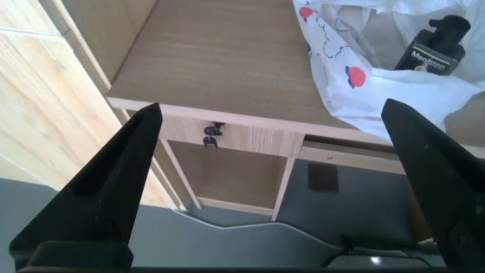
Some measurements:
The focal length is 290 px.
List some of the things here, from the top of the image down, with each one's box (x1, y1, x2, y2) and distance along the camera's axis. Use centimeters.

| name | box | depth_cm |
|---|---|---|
| black pump bottle | [395, 15, 471, 75] | 36.5 |
| black drawer lock | [203, 122, 225, 148] | 47.3 |

